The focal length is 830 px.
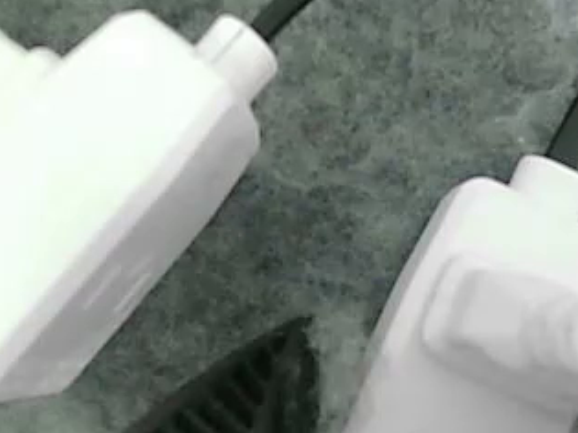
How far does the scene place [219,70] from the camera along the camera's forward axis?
0.110 metres

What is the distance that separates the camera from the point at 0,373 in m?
0.099

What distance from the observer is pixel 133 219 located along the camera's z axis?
0.329 ft

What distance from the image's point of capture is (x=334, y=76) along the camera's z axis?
131 mm

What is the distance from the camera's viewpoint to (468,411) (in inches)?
4.19

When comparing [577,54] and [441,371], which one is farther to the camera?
[577,54]

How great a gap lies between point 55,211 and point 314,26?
0.173 ft

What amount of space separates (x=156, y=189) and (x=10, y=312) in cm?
2.1

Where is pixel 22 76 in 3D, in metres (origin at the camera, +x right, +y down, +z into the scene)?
(-0.033, -0.018, 0.107)

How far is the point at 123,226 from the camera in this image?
0.100 meters

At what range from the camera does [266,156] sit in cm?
13.2

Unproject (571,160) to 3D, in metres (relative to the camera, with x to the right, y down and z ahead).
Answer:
(0.044, -0.009, 0.128)

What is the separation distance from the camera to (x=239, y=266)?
13.2 centimetres

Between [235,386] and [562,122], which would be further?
[562,122]

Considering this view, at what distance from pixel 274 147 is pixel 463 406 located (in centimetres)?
5.0

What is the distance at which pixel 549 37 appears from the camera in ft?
0.431

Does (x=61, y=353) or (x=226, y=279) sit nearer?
(x=61, y=353)

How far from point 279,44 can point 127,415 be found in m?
0.062

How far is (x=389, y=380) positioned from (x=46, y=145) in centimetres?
5.1

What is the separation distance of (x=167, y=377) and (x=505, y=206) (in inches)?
2.34

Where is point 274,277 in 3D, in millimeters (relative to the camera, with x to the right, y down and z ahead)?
(-2, 10, 132)
